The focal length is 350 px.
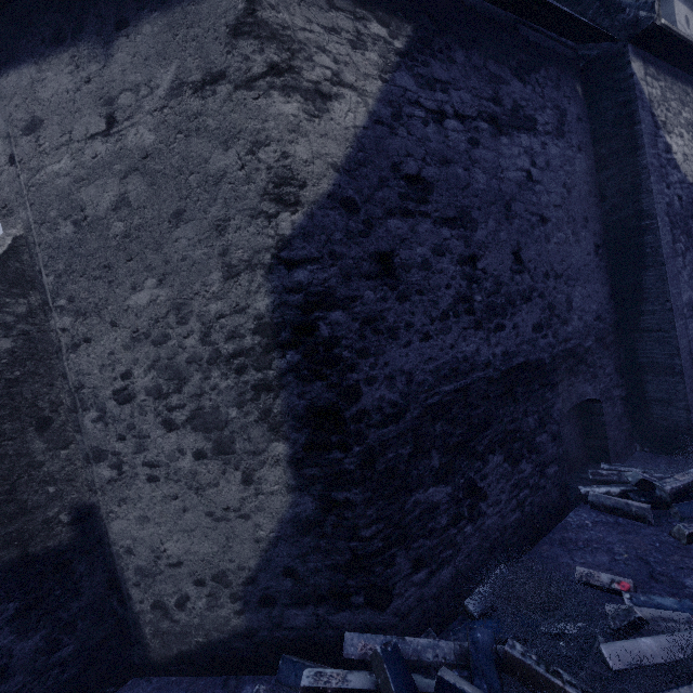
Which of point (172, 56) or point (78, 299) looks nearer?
point (172, 56)

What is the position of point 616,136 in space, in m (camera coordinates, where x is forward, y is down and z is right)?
(5.84, -3.53, 4.55)

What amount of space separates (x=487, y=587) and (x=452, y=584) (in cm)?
48

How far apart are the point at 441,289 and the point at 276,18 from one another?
302cm

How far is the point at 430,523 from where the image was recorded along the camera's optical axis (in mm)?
3666

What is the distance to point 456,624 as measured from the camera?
3.73 meters

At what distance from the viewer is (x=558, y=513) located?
497 cm

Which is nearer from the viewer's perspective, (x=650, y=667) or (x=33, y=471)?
(x=650, y=667)

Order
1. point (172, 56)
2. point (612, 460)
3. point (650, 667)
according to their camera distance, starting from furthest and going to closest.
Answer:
1. point (612, 460)
2. point (172, 56)
3. point (650, 667)

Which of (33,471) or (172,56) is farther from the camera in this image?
(33,471)

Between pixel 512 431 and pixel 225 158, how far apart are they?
14.9ft

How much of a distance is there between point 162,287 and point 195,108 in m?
1.70

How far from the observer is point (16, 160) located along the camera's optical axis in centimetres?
365

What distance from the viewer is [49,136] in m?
3.55

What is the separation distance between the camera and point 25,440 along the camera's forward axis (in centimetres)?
351

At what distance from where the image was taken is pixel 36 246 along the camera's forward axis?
3.69 m

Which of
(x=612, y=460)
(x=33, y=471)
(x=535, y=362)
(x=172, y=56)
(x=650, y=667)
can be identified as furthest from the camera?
(x=612, y=460)

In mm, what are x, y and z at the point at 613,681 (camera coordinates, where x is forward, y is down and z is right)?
(2756, 2665, 2123)

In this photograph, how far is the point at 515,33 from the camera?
5098 millimetres

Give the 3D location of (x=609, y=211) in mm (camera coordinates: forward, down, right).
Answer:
(6137, -2388, 4650)

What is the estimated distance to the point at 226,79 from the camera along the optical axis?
10.4ft

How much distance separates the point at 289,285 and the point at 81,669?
4532 millimetres

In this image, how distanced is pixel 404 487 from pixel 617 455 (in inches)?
193
